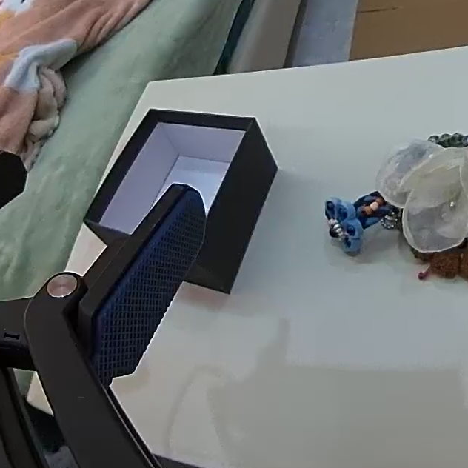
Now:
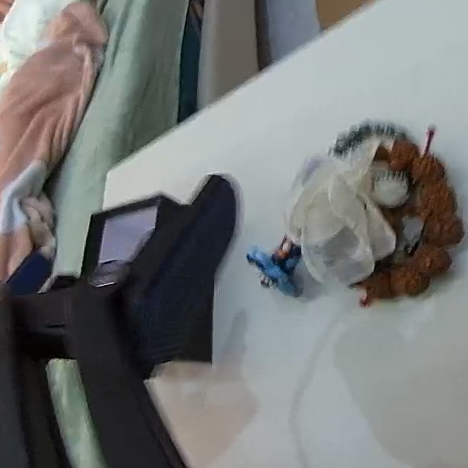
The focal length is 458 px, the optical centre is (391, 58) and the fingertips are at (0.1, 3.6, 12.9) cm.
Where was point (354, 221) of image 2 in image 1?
out of view
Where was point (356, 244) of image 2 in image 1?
[448, 221]
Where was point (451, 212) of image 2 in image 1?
out of view
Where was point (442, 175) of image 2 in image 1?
out of view
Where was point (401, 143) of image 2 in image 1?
out of view
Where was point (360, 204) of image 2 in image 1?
out of view
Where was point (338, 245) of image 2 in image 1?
[433, 216]
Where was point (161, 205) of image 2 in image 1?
[249, 130]
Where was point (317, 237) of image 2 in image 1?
[420, 203]
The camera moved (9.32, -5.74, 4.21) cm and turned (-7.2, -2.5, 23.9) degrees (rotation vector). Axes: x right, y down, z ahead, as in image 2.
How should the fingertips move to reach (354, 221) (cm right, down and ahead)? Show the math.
In image 1: out of view, so can't triangulate
Estimated depth ~ 20.8 cm
Right of the camera ~ -1.8 cm
Down from the camera ~ 7.7 cm
From the fingertips = (right, down, depth) - fingertips = (-1.8, 7.7, 20.8) - (0.1, 3.6, 12.9) = (-1.9, 4.1, 7.9) cm
Would closing now pinch that exact spot? no
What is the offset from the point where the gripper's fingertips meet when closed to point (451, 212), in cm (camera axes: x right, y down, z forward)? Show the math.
In image 1: out of view, so can't triangulate
Estimated depth ~ 22.6 cm
Right of the camera ~ 3.1 cm
Down from the camera ~ 8.0 cm
From the fingertips = (right, down, depth) - fingertips = (3.1, 8.0, 22.6) - (0.1, 3.6, 12.9) = (3.0, 4.4, 9.7) cm
Would closing now pinch that exact spot? no
